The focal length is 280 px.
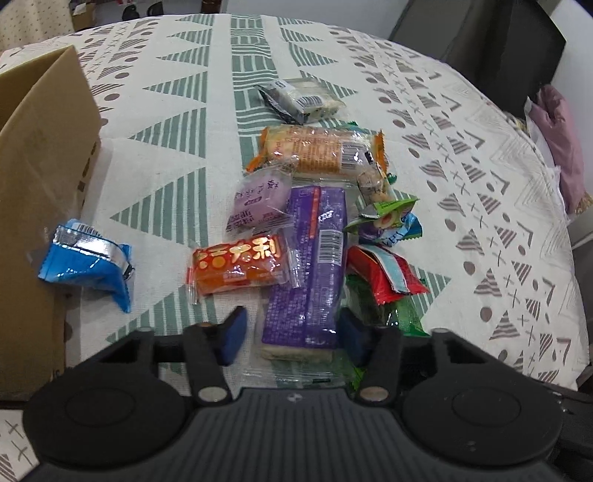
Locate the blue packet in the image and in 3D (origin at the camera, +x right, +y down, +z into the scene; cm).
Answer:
(87, 265), at (-10.4, 0.9, 11.1)

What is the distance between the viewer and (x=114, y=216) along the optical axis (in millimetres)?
164

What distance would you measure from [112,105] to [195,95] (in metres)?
0.09

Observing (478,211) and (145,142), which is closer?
(145,142)

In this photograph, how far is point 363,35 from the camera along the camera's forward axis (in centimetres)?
41.7

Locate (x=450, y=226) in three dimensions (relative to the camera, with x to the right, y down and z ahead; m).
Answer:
(0.153, -0.021, 0.238)

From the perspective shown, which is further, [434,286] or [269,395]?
[434,286]

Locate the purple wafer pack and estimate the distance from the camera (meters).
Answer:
(310, 267), 0.153 meters

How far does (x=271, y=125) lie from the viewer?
0.24 metres

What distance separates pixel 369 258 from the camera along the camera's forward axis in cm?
16.0

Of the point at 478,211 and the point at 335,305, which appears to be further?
the point at 478,211

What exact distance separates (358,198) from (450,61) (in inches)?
25.00

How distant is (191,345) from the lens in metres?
0.08

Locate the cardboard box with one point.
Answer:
(41, 156)

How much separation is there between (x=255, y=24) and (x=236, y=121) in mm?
288

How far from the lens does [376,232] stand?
6.37 inches

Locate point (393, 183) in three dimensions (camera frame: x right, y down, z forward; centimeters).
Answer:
(9.5, -6.0, 24.4)

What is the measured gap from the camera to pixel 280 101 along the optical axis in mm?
235

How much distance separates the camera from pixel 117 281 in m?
0.13

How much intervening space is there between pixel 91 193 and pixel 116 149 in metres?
0.05
